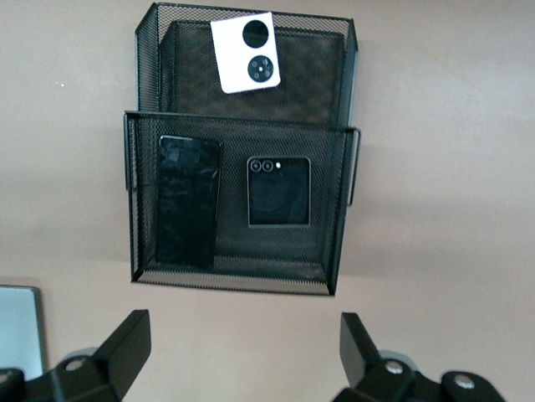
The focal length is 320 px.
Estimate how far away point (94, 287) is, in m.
0.55
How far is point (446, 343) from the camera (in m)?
0.57
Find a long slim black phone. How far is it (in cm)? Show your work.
Location: (190, 161)
Endpoints: (181, 264), (191, 138)
Size in the image = sqrt((191 - 181)^2 + (264 - 138)^2) = 126 px
Physical size: about 15.3 cm
Depth = focal length * physical size / size in the image = 320 * 15.3 / 126 = 38.9 cm
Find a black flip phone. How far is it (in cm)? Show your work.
Location: (277, 179)
Endpoints: (278, 156), (278, 226)
Size in the image = 226 - 156 = 70 px
Physical size: about 8.1 cm
Depth = focal length * physical size / size in the image = 320 * 8.1 / 70 = 37.0 cm
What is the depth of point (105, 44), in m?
0.47
